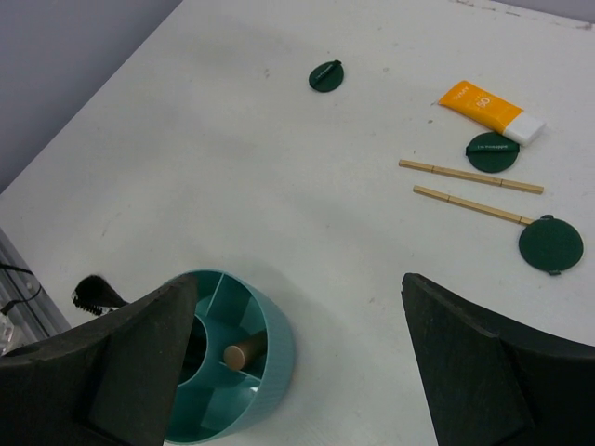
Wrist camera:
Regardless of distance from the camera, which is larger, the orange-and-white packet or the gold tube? the orange-and-white packet
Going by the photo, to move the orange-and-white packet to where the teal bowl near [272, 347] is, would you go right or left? left
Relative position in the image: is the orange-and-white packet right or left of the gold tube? right
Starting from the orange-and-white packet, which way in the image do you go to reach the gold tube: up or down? down
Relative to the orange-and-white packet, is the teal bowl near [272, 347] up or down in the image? down
